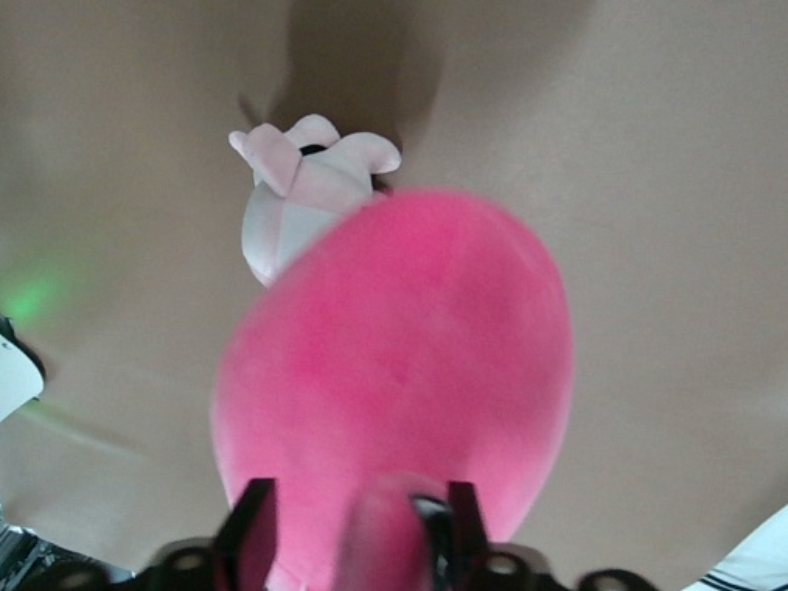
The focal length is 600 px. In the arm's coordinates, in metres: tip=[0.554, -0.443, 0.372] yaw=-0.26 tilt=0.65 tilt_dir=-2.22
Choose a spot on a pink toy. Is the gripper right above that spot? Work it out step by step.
Pink toy: pixel (409, 352)
Where the gripper would land: (359, 539)
Error right in the image ~ 0.000 m
Error up in the image ~ 0.022 m
Image right, in the arm's axes = (cos(yaw), sin(yaw)) = (cos(-0.26), sin(-0.26)) = (0.966, -0.257)
Image up, in the arm's axes = (-sin(yaw), cos(yaw)) = (0.257, 0.966)
Move = error right * image right + error up * image up = 0.000 * (0.966, -0.257) + 0.022 * (0.257, 0.966) = (0.006, 0.021) m
Target = tip + move = (0.554, -0.443) + (0.006, 0.021) = (0.560, -0.422) m
Distance to move = sqrt(0.006**2 + 0.021**2) = 0.022 m
Lined up (within 0.02 m)? 0.022 >= 0.02, so no
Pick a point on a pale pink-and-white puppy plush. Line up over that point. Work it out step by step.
Pale pink-and-white puppy plush: pixel (302, 187)
Where the gripper would land: (359, 539)
Error right in the image ~ -0.123 m
Error up in the image ~ -0.034 m (measured in the arm's xy plane; from this camera angle, the point appears above the landing spot)
Image right, in the arm's axes = (cos(yaw), sin(yaw)) = (cos(-0.26), sin(-0.26)) = (0.966, -0.257)
Image up, in the arm's axes = (-sin(yaw), cos(yaw)) = (0.257, 0.966)
Move = error right * image right + error up * image up = -0.123 * (0.966, -0.257) + (-0.034) * (0.257, 0.966) = (-0.128, -0.001) m
Target = tip + move = (0.554, -0.443) + (-0.128, -0.001) = (0.426, -0.444) m
Distance to move = sqrt((-0.128)**2 + (-0.001)**2) = 0.128 m
Lined up before moving (within 0.02 m)? 0.128 >= 0.02, so no
